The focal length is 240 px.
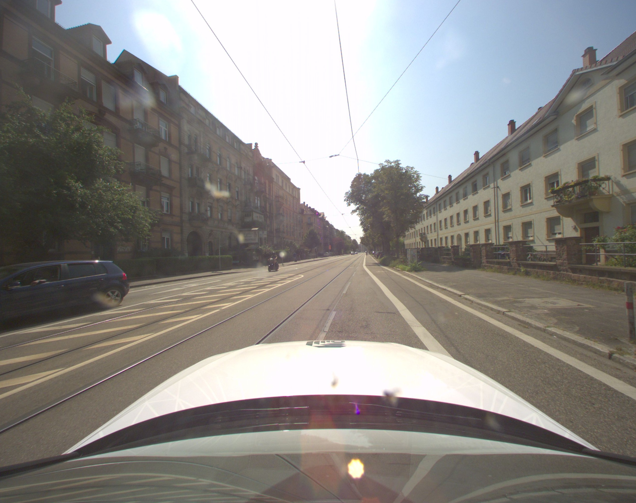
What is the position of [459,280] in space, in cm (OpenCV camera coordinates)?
(626, 137, 1090)

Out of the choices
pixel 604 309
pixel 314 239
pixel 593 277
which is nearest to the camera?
pixel 604 309

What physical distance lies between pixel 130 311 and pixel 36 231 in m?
9.81

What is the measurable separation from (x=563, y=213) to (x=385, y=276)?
12320mm

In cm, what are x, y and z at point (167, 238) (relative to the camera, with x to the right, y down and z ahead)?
(-1532, -114, 2352)

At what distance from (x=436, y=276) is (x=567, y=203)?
9873 millimetres

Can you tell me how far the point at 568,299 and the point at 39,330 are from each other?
12.4 metres

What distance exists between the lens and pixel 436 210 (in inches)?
1732

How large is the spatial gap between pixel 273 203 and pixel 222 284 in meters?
39.9

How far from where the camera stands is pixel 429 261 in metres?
26.1

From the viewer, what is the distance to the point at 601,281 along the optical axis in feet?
23.8

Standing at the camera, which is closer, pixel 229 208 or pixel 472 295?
pixel 472 295

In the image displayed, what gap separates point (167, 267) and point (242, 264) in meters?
12.5

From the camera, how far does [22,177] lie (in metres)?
9.82

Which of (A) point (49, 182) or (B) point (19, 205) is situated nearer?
(B) point (19, 205)

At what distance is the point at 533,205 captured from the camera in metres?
18.7

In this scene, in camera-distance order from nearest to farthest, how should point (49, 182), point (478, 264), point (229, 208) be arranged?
point (49, 182), point (478, 264), point (229, 208)

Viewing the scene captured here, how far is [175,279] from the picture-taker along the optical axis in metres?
15.2

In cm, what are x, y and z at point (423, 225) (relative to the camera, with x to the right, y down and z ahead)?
(2314, -560, 5436)

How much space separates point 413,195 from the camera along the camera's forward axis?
22340 mm

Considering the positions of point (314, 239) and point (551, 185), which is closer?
point (551, 185)

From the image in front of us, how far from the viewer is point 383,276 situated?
43.9 ft

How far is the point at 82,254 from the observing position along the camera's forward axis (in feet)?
53.2
